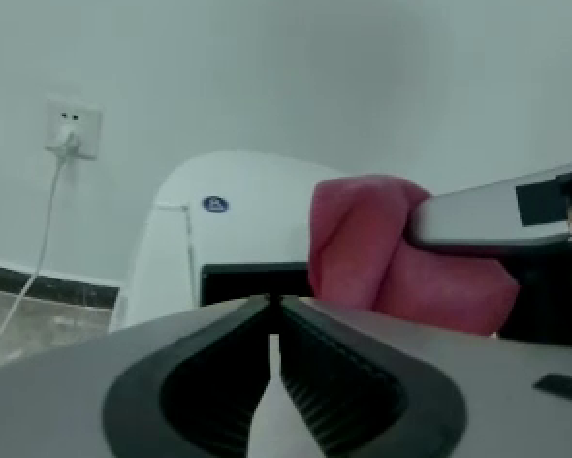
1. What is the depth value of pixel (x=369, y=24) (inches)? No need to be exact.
I'd estimate 14 in.
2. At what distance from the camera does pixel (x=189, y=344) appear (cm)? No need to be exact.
8 cm.
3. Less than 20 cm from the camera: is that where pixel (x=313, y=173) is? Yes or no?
no
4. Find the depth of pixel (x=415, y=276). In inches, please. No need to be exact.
Roughly 5 in.
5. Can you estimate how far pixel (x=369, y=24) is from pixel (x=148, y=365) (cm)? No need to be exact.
I get 48 cm.
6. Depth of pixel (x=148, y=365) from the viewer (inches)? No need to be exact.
Maybe 3 in.
